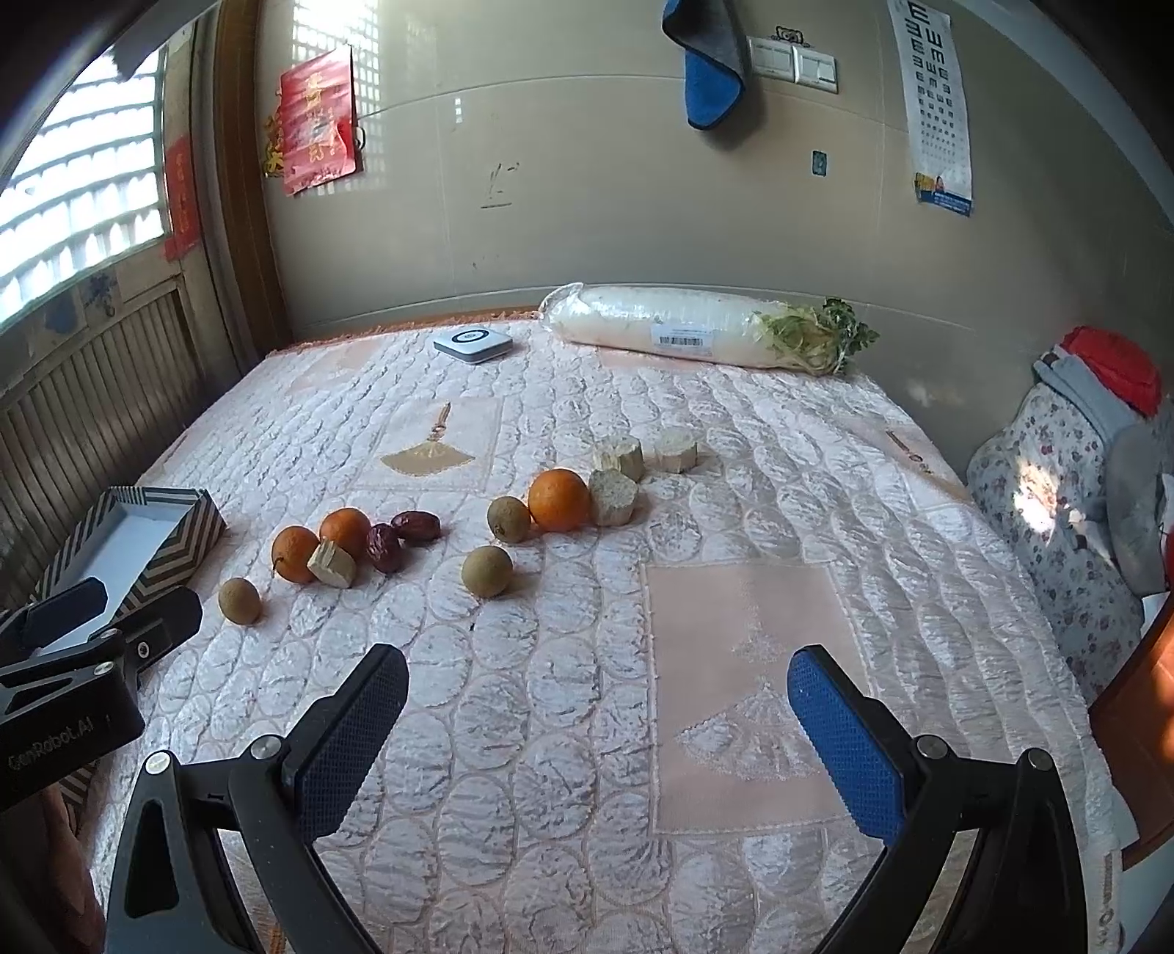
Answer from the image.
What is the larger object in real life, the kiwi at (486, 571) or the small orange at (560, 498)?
the small orange
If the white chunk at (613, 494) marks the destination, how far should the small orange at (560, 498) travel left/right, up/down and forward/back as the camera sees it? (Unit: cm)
right by 2.9 centimeters / up by 0.3 centimeters / forward by 1.5 centimeters
